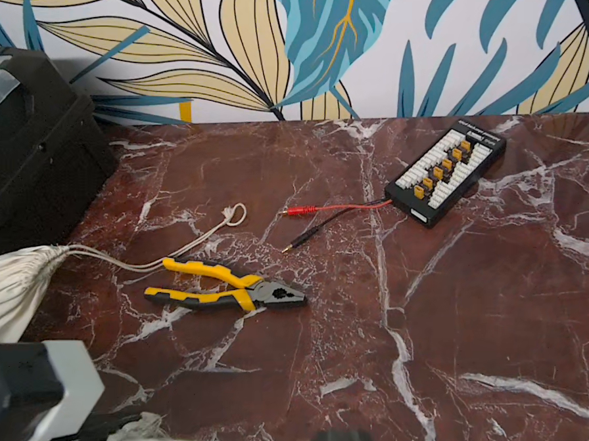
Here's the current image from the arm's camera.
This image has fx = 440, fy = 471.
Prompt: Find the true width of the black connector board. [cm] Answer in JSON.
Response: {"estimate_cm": 6.7}

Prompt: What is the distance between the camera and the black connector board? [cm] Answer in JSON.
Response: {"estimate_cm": 50.9}

